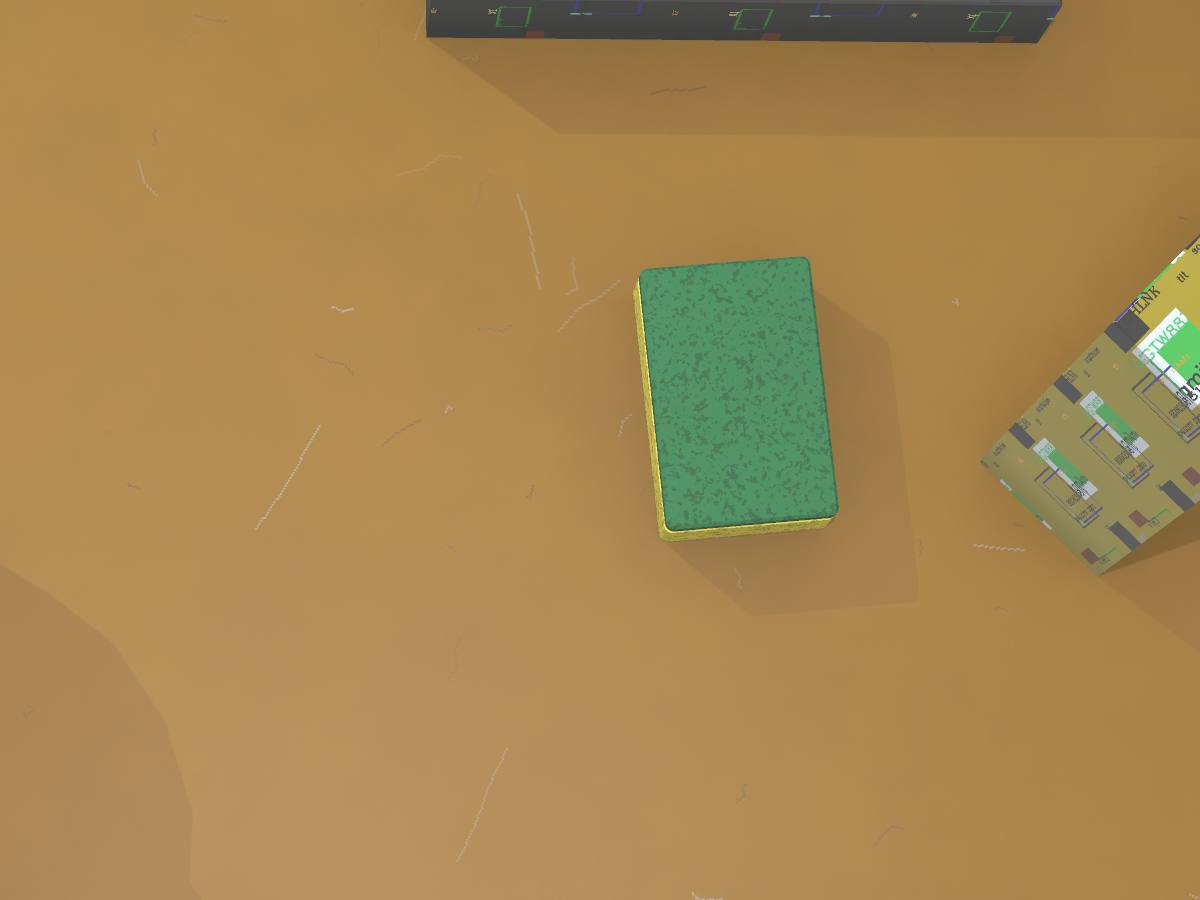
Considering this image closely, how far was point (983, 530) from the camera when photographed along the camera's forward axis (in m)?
1.25

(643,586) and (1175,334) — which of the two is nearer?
(1175,334)

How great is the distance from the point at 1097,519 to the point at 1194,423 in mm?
142

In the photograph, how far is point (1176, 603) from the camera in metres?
1.26

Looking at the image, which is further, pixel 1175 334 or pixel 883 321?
pixel 883 321

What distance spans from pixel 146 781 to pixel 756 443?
233 millimetres

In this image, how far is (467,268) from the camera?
4.126 feet

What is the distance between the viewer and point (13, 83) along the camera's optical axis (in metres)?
1.26

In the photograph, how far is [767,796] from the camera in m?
1.23

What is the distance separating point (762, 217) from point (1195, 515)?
18.3 cm

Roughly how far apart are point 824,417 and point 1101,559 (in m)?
0.11

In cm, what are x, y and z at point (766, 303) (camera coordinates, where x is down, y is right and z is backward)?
(-5.0, 5.7, -123.7)

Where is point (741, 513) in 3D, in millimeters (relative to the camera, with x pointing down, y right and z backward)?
(21, 47, -1222)

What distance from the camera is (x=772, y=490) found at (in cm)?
122.4

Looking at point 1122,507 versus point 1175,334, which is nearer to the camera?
point 1175,334

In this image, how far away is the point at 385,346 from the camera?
125.0 centimetres

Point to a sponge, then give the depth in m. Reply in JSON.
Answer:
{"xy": [735, 398], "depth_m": 1.229}

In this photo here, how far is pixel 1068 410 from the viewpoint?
45.16 inches
